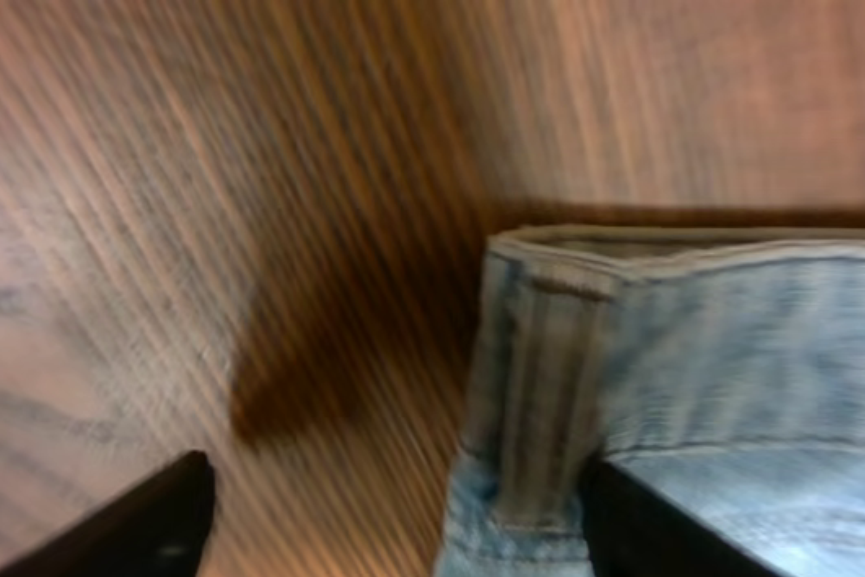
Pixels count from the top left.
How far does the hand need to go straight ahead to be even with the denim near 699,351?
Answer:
about 0.9 cm
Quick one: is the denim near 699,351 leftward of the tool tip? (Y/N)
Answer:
N
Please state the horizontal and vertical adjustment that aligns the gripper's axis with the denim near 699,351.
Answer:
5.4 cm right, then 2.2 cm up
